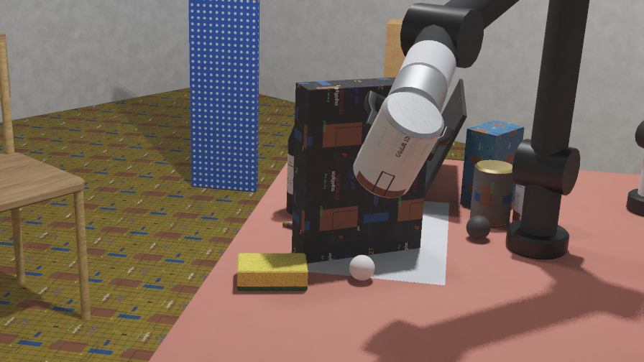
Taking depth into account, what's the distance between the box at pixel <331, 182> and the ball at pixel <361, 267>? ~0.15 m.
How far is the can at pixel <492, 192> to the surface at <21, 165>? ~1.66 m.
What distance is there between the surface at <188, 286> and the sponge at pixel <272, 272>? ~1.70 m.
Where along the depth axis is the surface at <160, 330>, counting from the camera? ~2.61 m.
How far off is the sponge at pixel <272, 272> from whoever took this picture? ~1.27 m.
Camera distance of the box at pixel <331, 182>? ~1.35 m.
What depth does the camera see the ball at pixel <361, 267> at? ~1.30 m.
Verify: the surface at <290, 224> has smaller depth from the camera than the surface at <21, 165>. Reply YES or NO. YES.
